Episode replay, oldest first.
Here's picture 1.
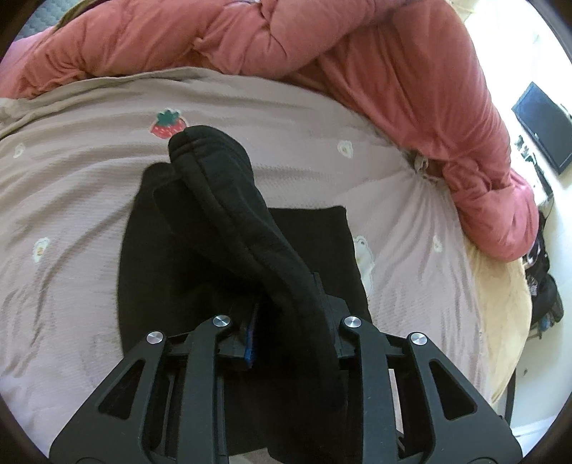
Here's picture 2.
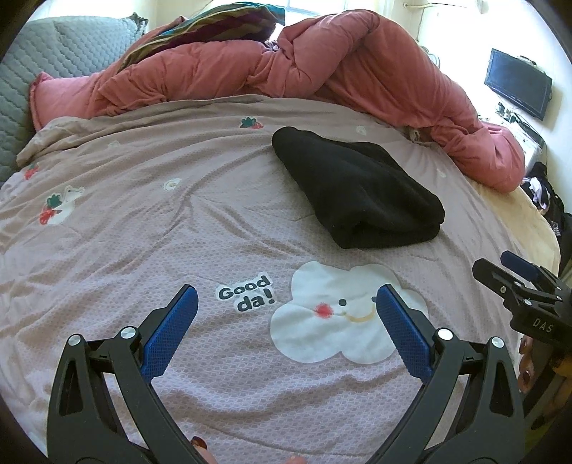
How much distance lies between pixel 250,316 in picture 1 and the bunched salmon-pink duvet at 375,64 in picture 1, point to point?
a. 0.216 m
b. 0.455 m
b.

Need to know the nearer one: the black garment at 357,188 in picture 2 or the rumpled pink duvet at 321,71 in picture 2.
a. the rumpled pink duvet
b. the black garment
b.

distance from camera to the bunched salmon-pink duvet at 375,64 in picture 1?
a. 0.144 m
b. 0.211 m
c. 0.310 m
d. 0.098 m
c.

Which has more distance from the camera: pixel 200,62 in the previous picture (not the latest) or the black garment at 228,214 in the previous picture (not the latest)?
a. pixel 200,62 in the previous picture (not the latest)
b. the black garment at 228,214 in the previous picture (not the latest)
a.

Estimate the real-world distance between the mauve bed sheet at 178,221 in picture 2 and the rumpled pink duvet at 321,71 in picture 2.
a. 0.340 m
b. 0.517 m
b.

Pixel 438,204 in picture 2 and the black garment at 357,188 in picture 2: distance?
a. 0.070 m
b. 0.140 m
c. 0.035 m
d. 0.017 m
b.

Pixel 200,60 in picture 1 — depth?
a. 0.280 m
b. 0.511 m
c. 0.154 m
a.

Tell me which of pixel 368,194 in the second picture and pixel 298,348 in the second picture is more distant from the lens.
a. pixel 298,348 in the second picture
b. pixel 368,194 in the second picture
b.

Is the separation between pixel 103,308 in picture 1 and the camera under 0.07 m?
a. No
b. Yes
a.

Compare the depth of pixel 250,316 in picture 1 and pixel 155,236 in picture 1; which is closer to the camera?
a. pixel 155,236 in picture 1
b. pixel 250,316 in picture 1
b.

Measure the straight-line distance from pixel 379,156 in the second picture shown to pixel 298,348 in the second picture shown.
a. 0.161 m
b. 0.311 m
b.

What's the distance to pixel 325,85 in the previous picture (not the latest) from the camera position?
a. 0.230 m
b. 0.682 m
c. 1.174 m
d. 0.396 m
d.

